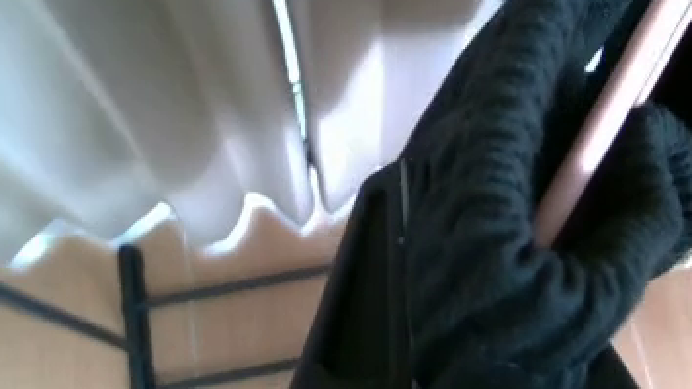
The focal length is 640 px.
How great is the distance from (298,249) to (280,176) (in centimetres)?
21.4

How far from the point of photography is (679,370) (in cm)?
116.3

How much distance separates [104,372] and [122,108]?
1.993 ft

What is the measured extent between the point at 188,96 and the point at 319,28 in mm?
227

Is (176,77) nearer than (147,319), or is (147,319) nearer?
(176,77)

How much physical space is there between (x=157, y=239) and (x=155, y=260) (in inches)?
1.80

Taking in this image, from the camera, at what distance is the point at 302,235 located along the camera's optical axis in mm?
1323

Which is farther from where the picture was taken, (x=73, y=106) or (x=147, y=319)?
(x=147, y=319)

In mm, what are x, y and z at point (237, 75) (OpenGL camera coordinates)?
(-140, 156, -854)

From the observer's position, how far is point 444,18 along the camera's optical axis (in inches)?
31.91

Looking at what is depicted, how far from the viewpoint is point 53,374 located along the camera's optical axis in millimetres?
1225

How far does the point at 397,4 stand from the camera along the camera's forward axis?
83.0 centimetres

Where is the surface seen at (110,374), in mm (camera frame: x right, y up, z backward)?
(-441, -341, -1222)

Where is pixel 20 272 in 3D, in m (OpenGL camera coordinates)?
(-0.639, -0.156, -1.297)

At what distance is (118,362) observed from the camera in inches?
48.37

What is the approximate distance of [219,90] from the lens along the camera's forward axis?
0.896 metres

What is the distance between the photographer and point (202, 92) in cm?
90.6

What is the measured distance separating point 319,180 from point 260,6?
1.679 feet

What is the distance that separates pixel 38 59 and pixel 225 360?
677mm

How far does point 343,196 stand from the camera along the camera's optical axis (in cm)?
127.8
